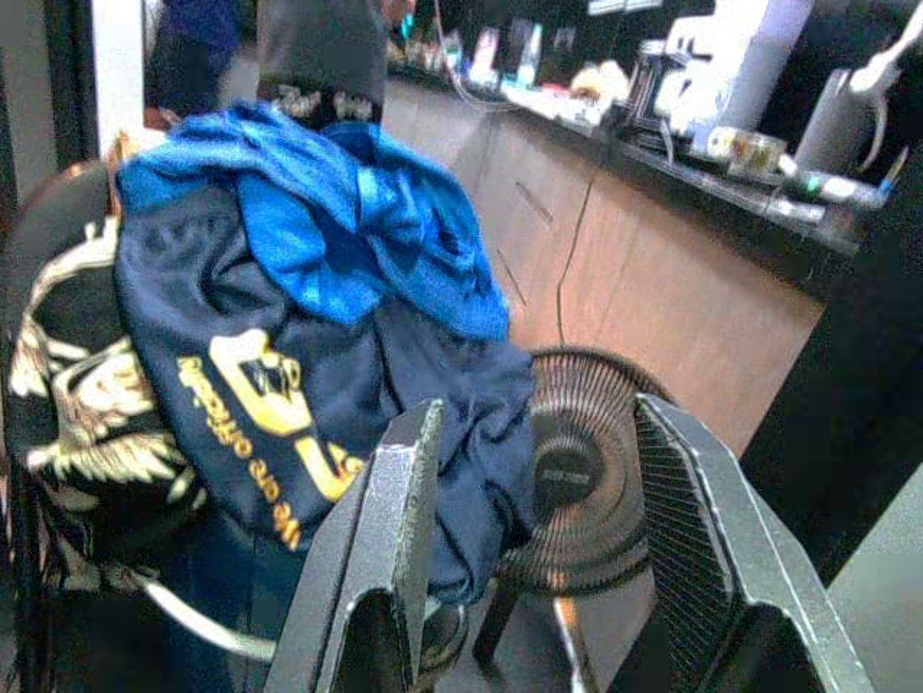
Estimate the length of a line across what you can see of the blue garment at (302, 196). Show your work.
Actual size ≈ 29.6 cm
Opposite edges: (179, 127), (507, 312)
Size in pixels = √((507 − 179)² + (312 − 127)²) = 377 px
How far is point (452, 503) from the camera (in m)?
0.307
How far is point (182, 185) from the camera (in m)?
0.389
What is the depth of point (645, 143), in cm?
114.4
